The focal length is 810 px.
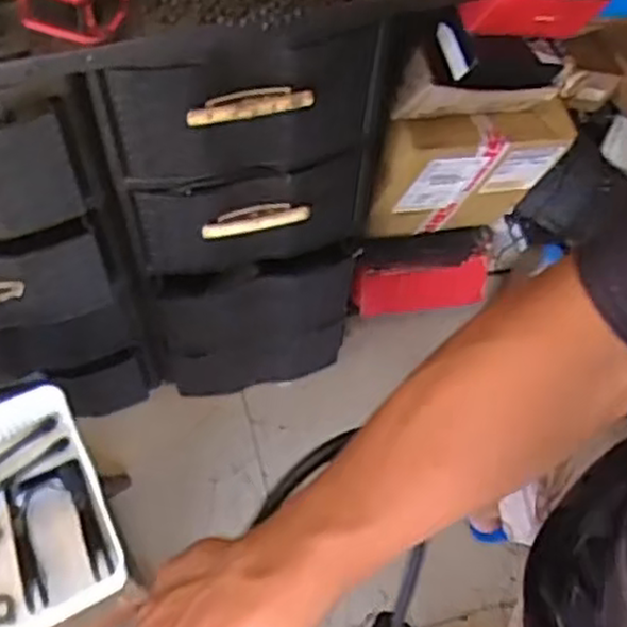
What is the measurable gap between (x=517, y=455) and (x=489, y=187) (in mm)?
936

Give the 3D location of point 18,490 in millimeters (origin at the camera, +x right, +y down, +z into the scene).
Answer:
(-345, 204, 957)

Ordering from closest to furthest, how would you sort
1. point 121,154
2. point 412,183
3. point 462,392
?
1. point 462,392
2. point 121,154
3. point 412,183

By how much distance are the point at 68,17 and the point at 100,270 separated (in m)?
0.380

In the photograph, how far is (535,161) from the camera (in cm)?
122.3

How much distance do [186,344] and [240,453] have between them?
281mm

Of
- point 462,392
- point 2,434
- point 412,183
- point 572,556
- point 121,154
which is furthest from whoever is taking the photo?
point 412,183

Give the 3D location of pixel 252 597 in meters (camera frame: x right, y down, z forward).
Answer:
(-0.030, 0.137, 0.411)

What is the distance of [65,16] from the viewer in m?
0.761

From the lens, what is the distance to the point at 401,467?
16.18 inches

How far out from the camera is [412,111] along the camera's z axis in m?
1.097

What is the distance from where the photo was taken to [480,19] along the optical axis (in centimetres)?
99.9

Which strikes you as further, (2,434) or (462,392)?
(2,434)

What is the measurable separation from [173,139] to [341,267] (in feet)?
1.206

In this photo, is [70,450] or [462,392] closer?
[462,392]

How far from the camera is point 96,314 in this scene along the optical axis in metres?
1.157

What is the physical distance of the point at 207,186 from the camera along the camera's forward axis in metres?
0.984

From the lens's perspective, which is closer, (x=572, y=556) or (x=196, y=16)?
(x=572, y=556)

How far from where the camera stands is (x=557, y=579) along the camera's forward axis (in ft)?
1.796

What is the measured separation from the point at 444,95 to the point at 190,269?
43.2 centimetres

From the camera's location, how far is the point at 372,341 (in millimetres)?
1566

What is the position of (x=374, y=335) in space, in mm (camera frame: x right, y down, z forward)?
(116, 39, 1563)

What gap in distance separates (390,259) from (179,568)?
99.0 cm
